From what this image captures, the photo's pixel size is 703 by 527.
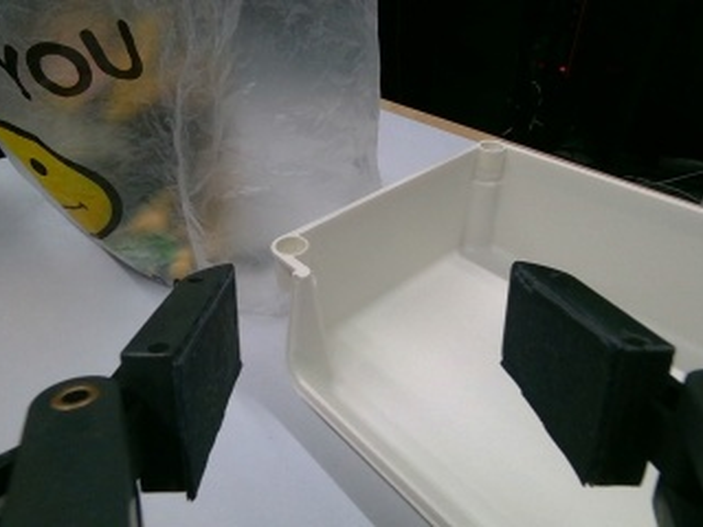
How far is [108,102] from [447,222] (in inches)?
8.86

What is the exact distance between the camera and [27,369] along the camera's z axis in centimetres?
28.0

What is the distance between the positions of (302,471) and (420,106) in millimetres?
1572

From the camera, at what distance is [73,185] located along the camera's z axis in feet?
0.876

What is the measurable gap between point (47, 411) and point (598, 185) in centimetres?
30.9

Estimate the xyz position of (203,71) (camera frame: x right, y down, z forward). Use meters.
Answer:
(-0.071, -0.092, 0.226)

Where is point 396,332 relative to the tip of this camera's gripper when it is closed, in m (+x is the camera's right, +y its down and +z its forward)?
(0.024, 0.038, 0.193)

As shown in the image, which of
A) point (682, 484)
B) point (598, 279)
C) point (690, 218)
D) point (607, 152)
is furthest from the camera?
point (607, 152)

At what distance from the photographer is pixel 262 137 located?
0.259 metres

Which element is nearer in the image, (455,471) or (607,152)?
(455,471)

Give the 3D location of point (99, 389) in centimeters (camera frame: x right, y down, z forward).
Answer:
(-3.4, 1.7, 6.3)

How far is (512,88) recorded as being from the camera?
168.8 cm

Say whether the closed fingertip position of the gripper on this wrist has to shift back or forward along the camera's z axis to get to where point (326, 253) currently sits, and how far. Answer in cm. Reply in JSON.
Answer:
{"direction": "forward", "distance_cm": 15.8}

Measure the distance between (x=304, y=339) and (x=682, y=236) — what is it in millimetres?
217

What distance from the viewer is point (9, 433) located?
246 millimetres

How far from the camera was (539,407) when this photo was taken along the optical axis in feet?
0.296

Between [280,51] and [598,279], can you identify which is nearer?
[280,51]

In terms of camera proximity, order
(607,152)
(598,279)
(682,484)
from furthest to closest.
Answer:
(607,152), (598,279), (682,484)

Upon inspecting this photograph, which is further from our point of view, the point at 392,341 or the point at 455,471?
the point at 392,341

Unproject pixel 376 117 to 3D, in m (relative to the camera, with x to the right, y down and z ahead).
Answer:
(0.014, -0.085, 0.278)

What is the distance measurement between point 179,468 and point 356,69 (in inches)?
8.94

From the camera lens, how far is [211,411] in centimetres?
8.1

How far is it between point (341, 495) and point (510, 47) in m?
1.638

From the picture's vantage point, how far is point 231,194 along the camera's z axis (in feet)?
0.899

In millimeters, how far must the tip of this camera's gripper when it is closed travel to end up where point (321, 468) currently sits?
155

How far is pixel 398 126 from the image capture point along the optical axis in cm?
57.7

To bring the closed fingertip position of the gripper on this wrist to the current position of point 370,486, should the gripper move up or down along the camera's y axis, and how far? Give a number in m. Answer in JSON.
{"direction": "down", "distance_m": 0.100}
